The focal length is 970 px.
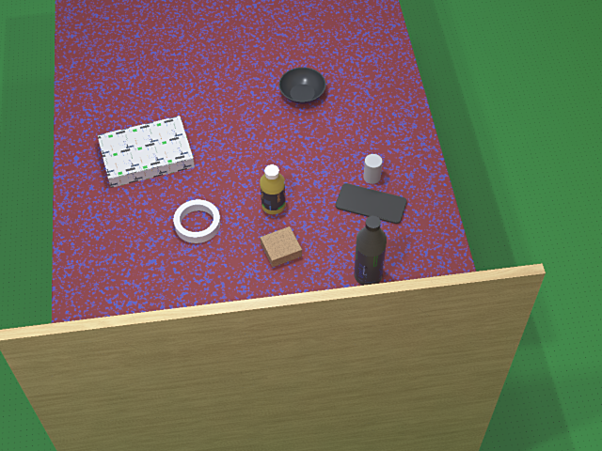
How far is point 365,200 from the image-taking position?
2.187m

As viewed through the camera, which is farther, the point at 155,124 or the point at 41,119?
the point at 41,119

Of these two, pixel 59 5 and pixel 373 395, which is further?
pixel 59 5

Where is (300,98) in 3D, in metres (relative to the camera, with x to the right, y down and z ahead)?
(-0.001, -0.312, 2.373)

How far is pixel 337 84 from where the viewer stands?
2.404 m

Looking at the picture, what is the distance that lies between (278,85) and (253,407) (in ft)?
2.690

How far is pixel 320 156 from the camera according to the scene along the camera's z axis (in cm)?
227.2

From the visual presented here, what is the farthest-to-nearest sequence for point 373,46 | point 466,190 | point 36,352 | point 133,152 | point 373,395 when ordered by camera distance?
1. point 466,190
2. point 373,46
3. point 133,152
4. point 373,395
5. point 36,352

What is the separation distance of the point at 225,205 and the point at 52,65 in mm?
1374

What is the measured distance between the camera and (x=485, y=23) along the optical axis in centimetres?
338.2

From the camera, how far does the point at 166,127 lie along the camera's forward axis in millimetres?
2283

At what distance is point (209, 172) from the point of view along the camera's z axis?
88.48 inches

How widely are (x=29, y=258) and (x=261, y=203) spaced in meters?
0.980

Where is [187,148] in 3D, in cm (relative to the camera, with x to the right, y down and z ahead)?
(-26.3, -17.8, 224.4)

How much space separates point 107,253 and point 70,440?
1.355ft

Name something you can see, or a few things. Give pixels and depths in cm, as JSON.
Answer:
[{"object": "phone", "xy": [371, 203], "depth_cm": 218.3}, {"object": "bottle", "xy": [370, 253], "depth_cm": 196.1}]

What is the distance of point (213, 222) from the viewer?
2137mm

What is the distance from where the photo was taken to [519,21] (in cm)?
338.9
